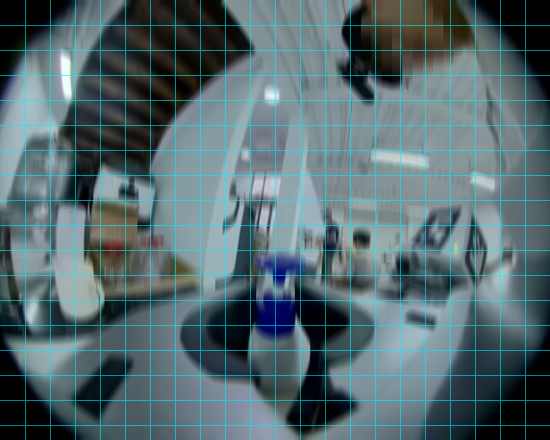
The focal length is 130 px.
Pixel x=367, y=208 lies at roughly 4.21 m from the camera.
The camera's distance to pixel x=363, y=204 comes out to 3.98 m.
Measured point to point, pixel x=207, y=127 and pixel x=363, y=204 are 4.79 m apart.
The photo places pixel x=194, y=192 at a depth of 0.77 m.
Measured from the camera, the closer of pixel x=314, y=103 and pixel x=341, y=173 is pixel x=314, y=103.
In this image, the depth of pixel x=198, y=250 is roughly 0.68 m.
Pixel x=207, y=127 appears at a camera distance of 0.88 m.
